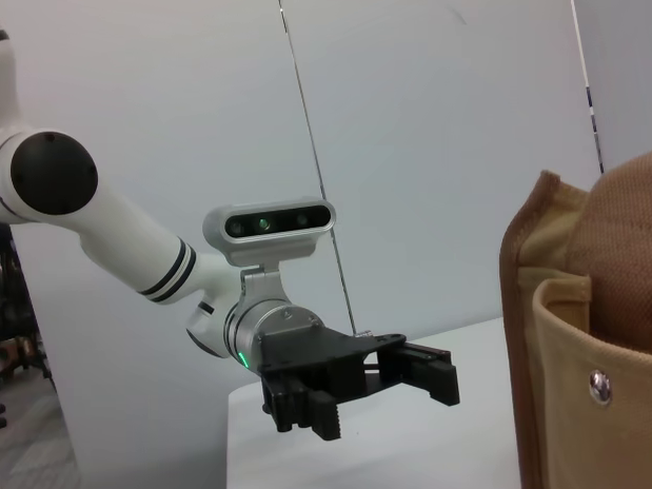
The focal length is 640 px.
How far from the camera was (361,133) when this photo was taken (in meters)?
0.86

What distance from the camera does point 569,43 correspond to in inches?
34.90

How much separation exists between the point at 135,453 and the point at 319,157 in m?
0.46

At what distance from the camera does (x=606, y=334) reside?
0.32 meters

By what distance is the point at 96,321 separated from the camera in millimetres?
820

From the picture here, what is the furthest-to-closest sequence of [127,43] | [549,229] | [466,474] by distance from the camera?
[127,43] → [466,474] → [549,229]

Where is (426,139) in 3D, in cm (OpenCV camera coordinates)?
(13.7, -14.4, 87.5)

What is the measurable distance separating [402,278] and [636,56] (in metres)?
0.41

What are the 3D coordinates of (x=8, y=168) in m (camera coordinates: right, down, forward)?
(-0.233, -0.056, 0.477)

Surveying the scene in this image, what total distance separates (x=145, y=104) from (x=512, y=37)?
49.8 cm

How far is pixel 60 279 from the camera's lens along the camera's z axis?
809mm

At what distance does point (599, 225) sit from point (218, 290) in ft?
1.23

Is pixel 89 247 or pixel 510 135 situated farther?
pixel 510 135

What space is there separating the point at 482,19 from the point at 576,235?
62.0 cm

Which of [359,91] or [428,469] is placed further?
[359,91]

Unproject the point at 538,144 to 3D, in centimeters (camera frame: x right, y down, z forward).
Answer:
(29.9, -14.0, 89.7)

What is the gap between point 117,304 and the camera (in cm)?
82.1

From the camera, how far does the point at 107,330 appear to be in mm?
823

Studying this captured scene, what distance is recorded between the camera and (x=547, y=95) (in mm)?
891

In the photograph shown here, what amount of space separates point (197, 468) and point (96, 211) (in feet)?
1.51

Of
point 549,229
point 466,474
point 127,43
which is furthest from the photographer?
point 127,43

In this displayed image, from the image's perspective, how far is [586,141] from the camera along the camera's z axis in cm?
90.6
